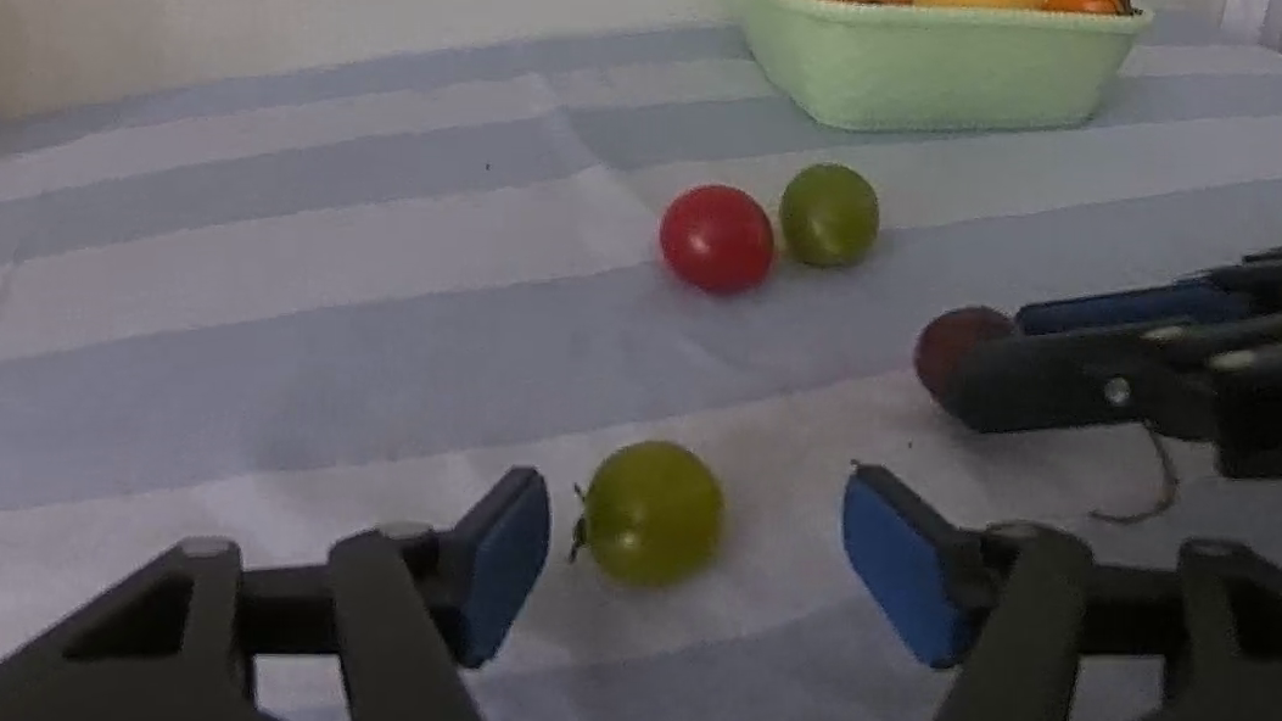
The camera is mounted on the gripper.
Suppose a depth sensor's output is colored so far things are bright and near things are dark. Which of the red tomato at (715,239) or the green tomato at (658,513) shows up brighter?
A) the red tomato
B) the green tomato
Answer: A)
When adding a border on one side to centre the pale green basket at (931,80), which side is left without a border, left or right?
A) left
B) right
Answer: A)
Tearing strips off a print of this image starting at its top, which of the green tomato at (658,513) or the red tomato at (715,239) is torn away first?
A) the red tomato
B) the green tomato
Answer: A)
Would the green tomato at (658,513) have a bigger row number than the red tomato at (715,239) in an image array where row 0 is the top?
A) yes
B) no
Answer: A)
